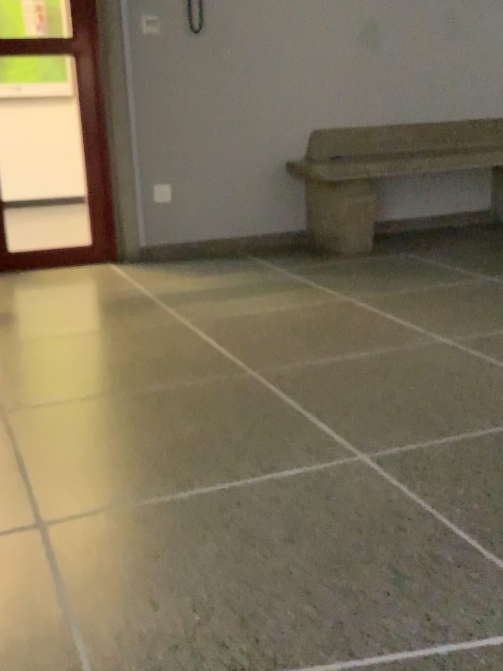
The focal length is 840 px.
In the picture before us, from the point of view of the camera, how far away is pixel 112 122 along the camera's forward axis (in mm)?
4183

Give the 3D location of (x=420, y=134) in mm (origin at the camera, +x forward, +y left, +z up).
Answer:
(4597, -926, 1106)

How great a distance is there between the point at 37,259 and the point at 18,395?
2.06 metres

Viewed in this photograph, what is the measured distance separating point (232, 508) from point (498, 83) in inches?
152

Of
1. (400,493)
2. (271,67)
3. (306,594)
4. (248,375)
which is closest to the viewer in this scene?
(306,594)

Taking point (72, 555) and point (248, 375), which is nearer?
point (72, 555)

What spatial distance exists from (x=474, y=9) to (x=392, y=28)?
51 centimetres

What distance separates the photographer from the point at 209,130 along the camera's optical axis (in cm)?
435

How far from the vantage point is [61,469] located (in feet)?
6.18

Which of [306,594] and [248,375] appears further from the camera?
[248,375]

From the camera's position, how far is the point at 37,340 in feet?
9.48

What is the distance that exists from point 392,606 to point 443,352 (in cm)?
140

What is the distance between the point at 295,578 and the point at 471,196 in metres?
3.52

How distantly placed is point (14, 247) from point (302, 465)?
2.83 meters

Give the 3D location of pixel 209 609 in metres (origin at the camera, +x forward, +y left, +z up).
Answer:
(1.36, 0.07, -0.44)

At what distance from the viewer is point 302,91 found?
14.7 feet

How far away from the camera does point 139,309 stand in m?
3.28

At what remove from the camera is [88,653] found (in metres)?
1.26

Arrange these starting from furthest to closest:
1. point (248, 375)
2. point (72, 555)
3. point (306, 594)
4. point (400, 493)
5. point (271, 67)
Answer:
point (271, 67) > point (248, 375) > point (400, 493) > point (72, 555) > point (306, 594)

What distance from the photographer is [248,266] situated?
4057 millimetres

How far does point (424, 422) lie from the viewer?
2086 mm

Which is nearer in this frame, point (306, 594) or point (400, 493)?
point (306, 594)

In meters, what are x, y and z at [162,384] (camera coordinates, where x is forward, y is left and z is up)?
(2.43, 0.26, -0.14)
